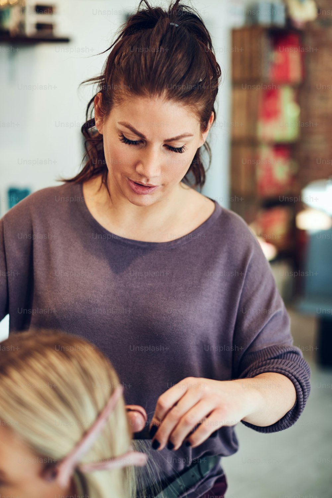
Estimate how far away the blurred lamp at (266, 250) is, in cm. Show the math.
Edge pixels: (257, 236), (269, 261)
Real span: about 24.1 cm
Apparent span = sqrt((269 - 257)^2 + (261 - 236)^2) = 28 px
Focal length: about 520 px
Distance from the camera = focal length * real span / apparent span = 520 * 24.1 / 28 = 447.6 cm
